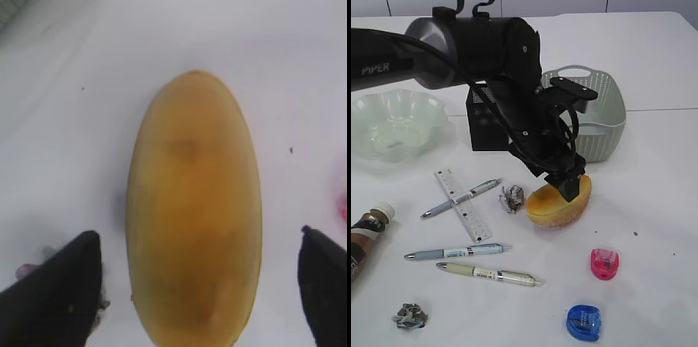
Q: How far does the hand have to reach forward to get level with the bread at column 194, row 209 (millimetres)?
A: 13 mm
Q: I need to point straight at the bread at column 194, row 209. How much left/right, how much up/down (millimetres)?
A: 2 mm left / 10 mm up
